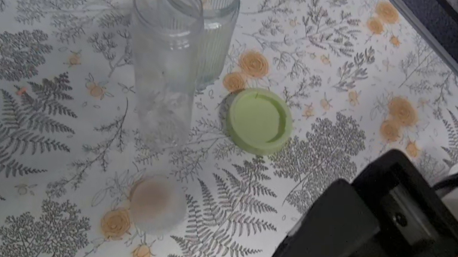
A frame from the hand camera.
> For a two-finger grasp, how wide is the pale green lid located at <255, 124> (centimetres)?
8.6 cm
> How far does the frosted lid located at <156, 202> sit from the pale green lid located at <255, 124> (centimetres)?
14.7 cm
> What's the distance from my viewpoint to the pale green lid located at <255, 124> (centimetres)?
48.7 cm
